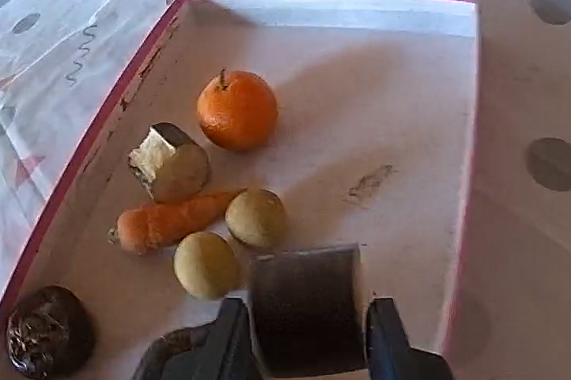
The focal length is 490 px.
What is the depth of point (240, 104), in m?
0.222
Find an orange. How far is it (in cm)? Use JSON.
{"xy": [240, 103], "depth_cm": 22.2}
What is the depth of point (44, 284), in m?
0.216
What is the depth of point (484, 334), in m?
0.178
